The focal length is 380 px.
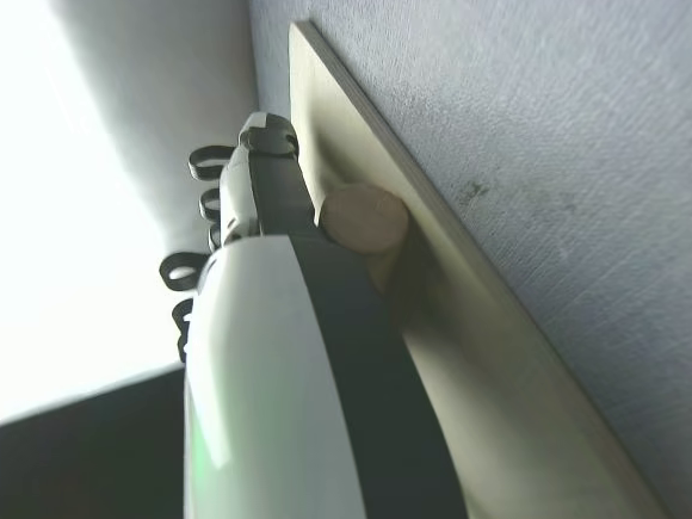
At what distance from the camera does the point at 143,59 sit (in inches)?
9.26

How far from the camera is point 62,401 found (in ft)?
1.609

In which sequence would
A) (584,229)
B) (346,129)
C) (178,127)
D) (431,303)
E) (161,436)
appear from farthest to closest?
(161,436) > (178,127) > (346,129) > (431,303) > (584,229)

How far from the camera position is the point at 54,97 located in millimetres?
236

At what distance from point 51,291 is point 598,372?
43.1cm

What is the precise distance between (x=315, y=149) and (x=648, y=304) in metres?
0.145

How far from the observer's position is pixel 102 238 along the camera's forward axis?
32.5 cm

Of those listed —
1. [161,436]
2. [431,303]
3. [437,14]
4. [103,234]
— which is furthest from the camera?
[161,436]

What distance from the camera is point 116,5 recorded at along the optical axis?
8.33 inches

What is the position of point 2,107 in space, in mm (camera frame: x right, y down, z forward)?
(-206, -91, 232)

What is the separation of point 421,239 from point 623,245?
5.7cm

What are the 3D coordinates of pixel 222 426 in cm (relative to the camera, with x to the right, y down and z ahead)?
(-1.9, 2.5, 5.5)

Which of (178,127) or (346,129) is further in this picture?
(178,127)

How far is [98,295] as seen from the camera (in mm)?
374

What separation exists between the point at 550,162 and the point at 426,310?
0.064 meters

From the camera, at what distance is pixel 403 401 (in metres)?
0.058

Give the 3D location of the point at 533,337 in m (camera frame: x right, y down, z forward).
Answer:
(0.045, 0.019, 0.087)

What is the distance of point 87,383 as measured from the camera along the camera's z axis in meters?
0.482

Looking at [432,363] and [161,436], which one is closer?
[432,363]

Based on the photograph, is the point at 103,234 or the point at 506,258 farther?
the point at 103,234

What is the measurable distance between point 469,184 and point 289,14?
132 millimetres

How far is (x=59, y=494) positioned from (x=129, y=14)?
1.834ft

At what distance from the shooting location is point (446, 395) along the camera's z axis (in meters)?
0.128
